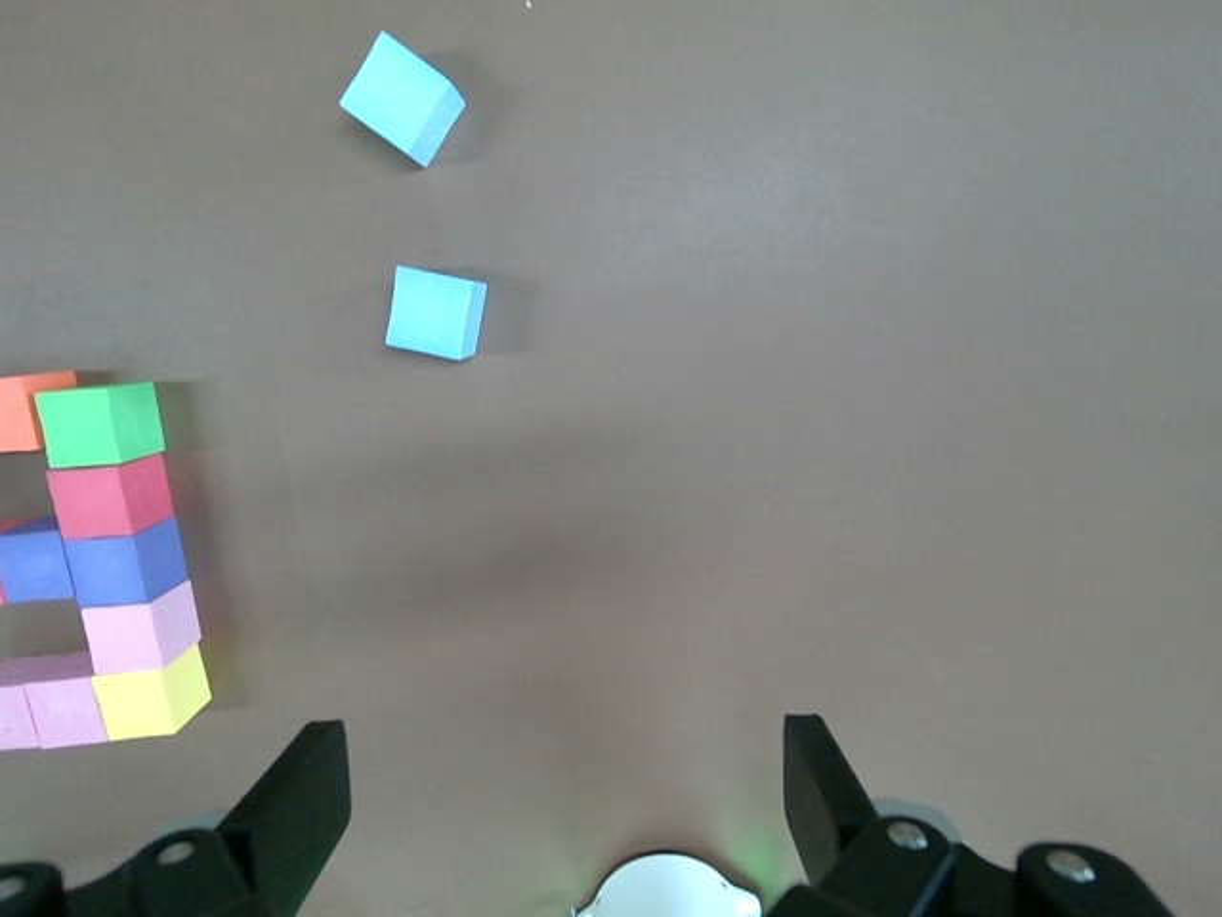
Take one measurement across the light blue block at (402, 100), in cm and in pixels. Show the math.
True size ~ 5.9 cm
Edge pixels: (379, 133), (427, 66)
Size in the image = sqrt((427 - 379)**2 + (133 - 66)**2) = 82 px
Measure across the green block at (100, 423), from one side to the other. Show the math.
True size ~ 6.4 cm
Edge pixels: (96, 386), (105, 466)
Size in the image = sqrt((105 - 96)**2 + (466 - 386)**2) = 81 px
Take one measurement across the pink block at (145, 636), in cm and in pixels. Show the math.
True size ~ 5.7 cm
Edge pixels: (137, 604), (153, 667)
Size in the image = sqrt((153 - 137)**2 + (667 - 604)**2) = 65 px
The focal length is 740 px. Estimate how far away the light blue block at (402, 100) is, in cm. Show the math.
Distance = focal length * true size / size in the image = 740 * 5.9 / 82 = 53.2 cm
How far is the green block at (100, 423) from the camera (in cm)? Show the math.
Distance = focal length * true size / size in the image = 740 * 6.4 / 81 = 58.5 cm
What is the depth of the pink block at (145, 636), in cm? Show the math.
Distance = focal length * true size / size in the image = 740 * 5.7 / 65 = 64.9 cm
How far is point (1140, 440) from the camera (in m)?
0.639
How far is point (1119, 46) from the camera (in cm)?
57.7
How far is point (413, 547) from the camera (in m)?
0.666
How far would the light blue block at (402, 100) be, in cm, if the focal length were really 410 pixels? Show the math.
Distance = focal length * true size / size in the image = 410 * 5.9 / 82 = 29.5 cm
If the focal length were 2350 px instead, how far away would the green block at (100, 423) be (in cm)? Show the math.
Distance = focal length * true size / size in the image = 2350 * 6.4 / 81 = 185.7 cm
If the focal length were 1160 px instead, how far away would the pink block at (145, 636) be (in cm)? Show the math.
Distance = focal length * true size / size in the image = 1160 * 5.7 / 65 = 101.7 cm
